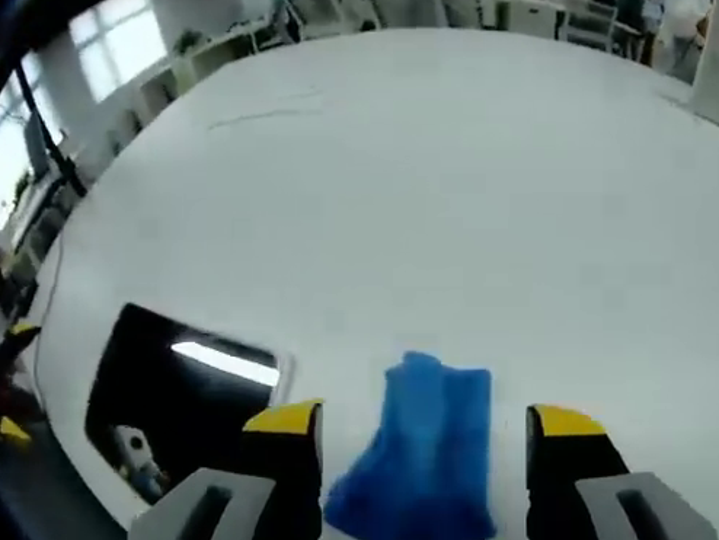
Input: Camera-to-spot at pixel (502, 399) range (inches)?
Output: 6.1 inches
Input: Which is nearer to the camera, would you say: the spot at pixel (358, 376) or the spot at pixel (476, 76)?
Output: the spot at pixel (358, 376)
Input: Which one is less deep in the scene, the spot at pixel (449, 182) or the spot at pixel (479, 395)?
Output: the spot at pixel (479, 395)
Input: distance from camera to the spot at pixel (415, 255) (inches)?
Output: 8.9 inches
Input: Find the distance between the spot at pixel (358, 376) and the spot at pixel (641, 246). In inches, please.
Output: 10.1 inches
